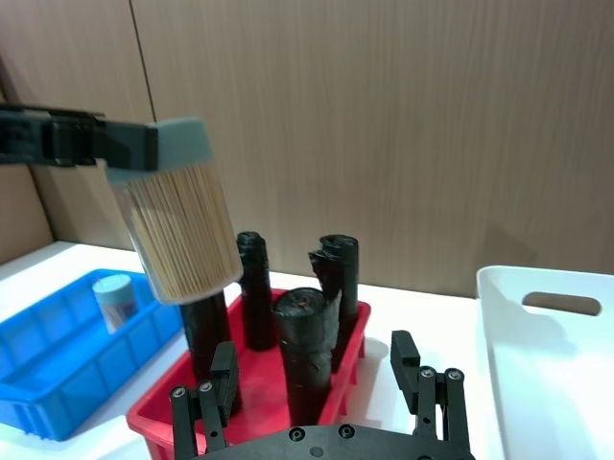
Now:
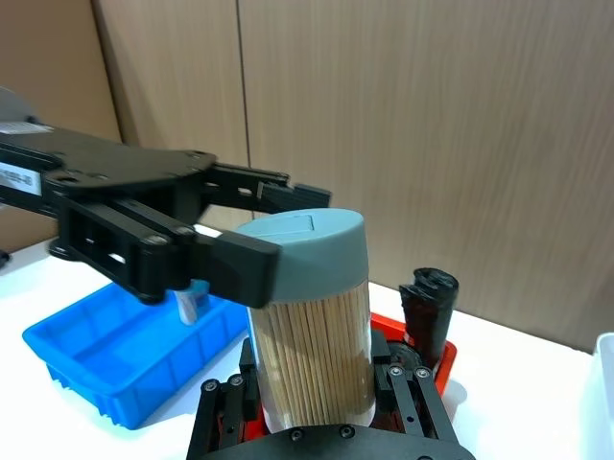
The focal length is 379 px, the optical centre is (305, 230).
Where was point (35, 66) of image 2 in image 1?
out of view
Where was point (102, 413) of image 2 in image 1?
[27, 432]
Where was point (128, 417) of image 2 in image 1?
[56, 428]
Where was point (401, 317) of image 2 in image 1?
hidden
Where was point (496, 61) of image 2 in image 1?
[367, 60]
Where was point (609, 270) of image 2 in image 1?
[485, 224]
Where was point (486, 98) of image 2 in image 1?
[365, 91]
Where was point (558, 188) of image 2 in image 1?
[434, 160]
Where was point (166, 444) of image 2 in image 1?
[101, 445]
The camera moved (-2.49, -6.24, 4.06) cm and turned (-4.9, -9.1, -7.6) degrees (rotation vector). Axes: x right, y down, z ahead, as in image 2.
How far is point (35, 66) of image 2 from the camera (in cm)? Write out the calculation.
Same point in image 1: out of view, so can't triangulate
Depth ≈ 72.0 cm
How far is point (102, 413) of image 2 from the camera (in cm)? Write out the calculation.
Same point in image 1: (27, 432)
Lens distortion: small
Without the rotation = (27, 432) rotated by (4.9, 9.1, 7.6) degrees = (100, 346)
Disparity in y = 346 − 413 = -67 px
Pixels from centre = 346 − 230 = 116 px
Depth = (focal length × move down − pixels from centre × move ahead) / disparity = (379 × (-6.24) − 116 × 4.06) / (-67) = (-2364.96 − 470.96) / (-67) = -2835.92 / (-67) = 42.3 cm
